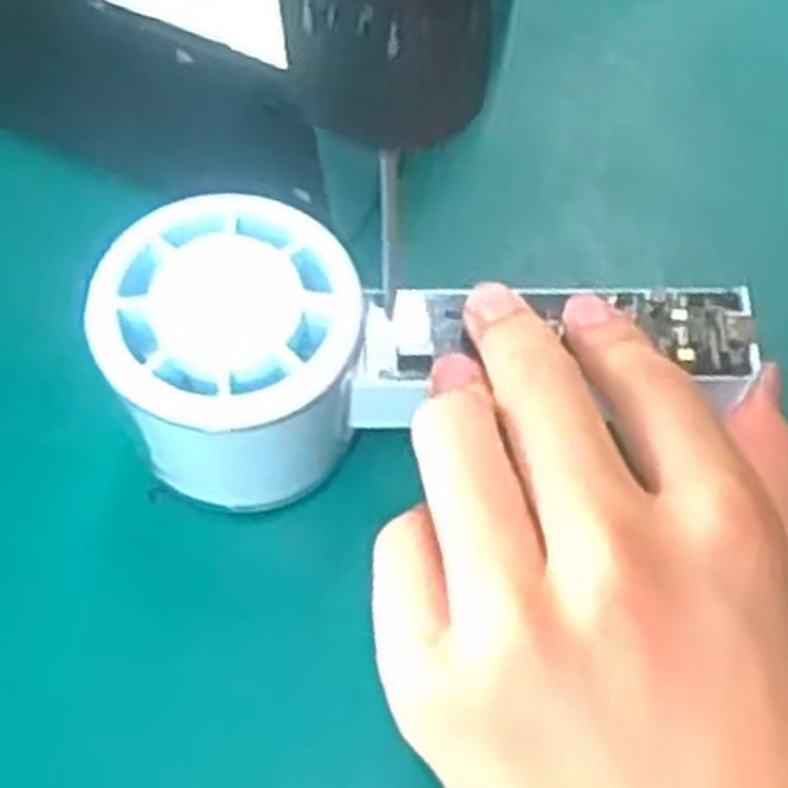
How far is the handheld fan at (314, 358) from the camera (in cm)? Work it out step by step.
Edges: (88, 282), (734, 405)
True size ≈ 16.0 cm
Size in the image = √((734 - 88)² + (405 - 282)²) = 658 px
Focal length ≈ 1240 px
Distance from the camera = focal length · true size / size in the image = 1240 · 16.0 / 658 = 30.2 cm
